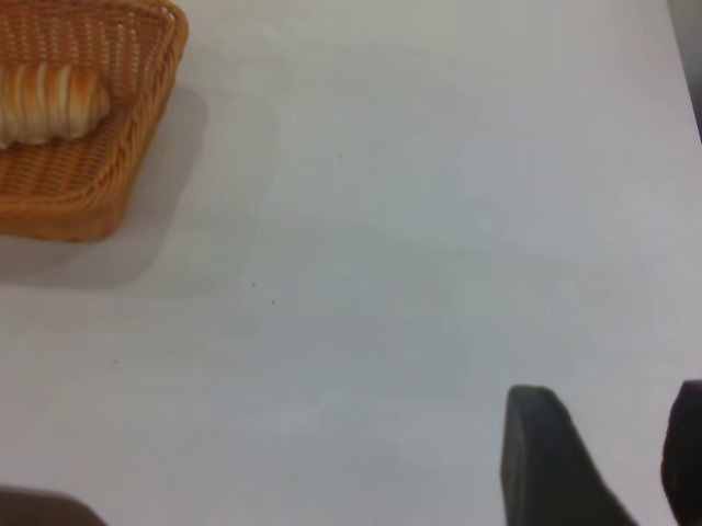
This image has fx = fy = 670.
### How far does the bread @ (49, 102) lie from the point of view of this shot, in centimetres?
49.1 centimetres or so.

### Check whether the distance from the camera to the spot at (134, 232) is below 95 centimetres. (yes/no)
yes

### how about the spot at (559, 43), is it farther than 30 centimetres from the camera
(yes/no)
yes

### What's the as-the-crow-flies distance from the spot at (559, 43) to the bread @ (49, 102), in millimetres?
About 448 millimetres, straight-line.

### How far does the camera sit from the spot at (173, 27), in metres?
The camera is 0.489 metres from the spot at (173, 27).

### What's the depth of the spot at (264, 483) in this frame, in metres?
0.405 metres or so.

